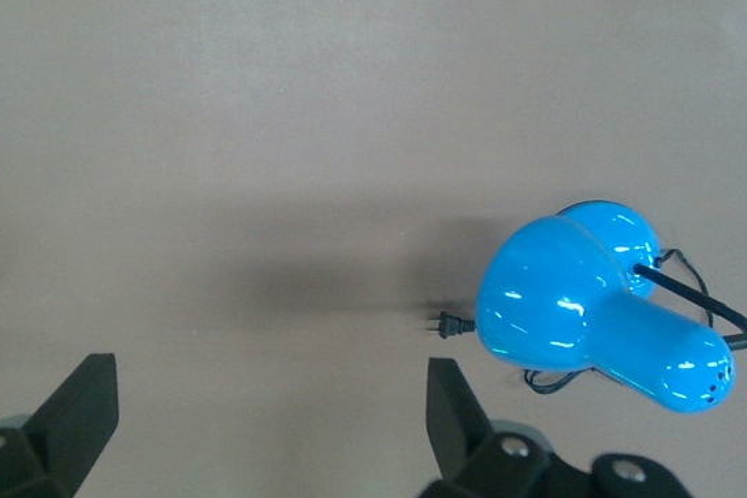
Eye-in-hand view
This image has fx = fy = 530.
The gripper's remaining advance to be level with the lamp at <562, 305> is 176 millimetres.
The left/right gap between the gripper fingers and the lamp at <562, 305> measures 177 millimetres to the right.
